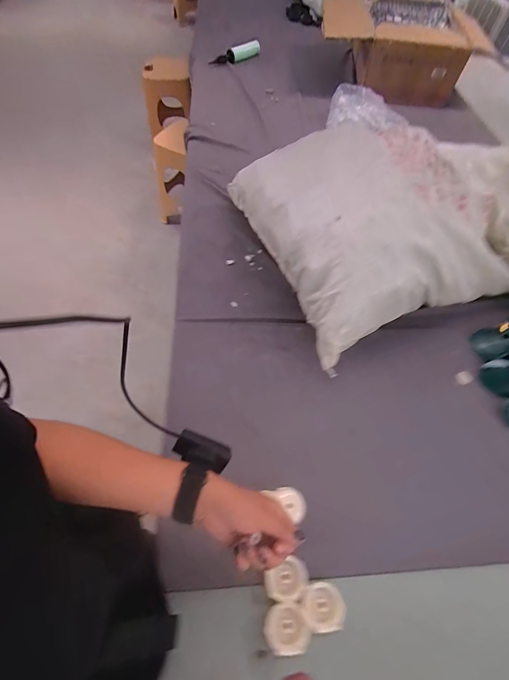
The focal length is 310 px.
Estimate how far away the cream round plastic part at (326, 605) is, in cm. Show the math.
Edges: (322, 581), (322, 634)
Physical size ≈ 8.1 cm
Size in the image = 634 − 581 = 53 px
Depth = focal length × physical size / size in the image = 310 × 8.1 / 53 = 47.4 cm
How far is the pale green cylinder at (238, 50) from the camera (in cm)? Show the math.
Edges: (209, 64), (260, 46)
Physical size ≈ 24.6 cm
Size in the image = √((260 − 209)² + (64 − 46)²) = 54 px
Depth = focal length × physical size / size in the image = 310 × 24.6 / 54 = 141.2 cm
